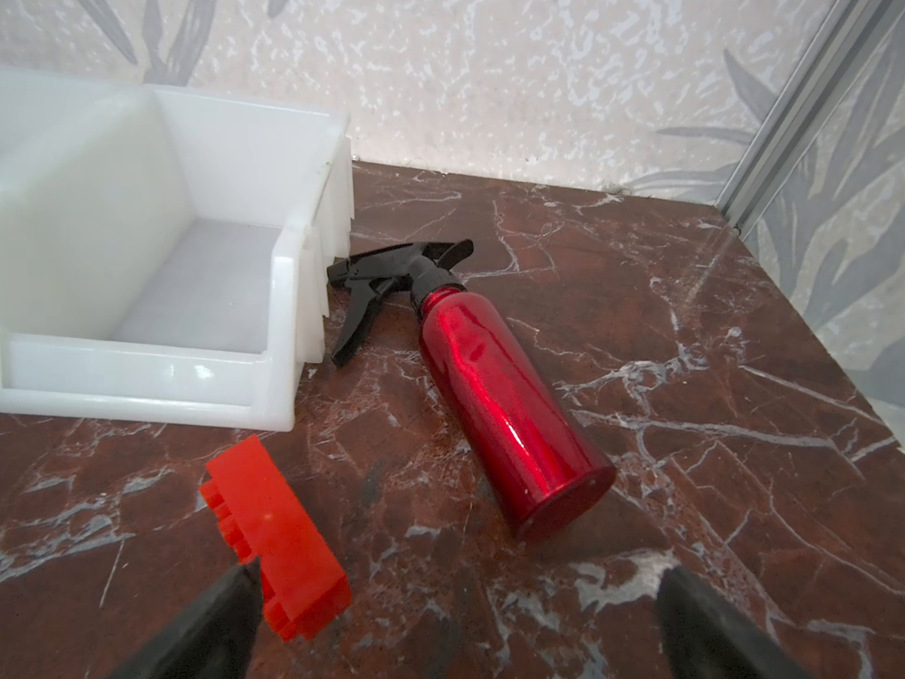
What depth would a depth sensor at the camera report for the red bottle at column 550, row 474? Say it as you would aloud.
fifteen centimetres
What depth would a depth sensor at the camera report for the binned red lego at column 266, row 526? Say it as you would aloud.
fourteen centimetres
Can you see if the binned red lego at column 266, row 526 is left of the fingertips?
yep
Side of the red bottle at column 550, row 474 with respect to the end effector: left or right?
right
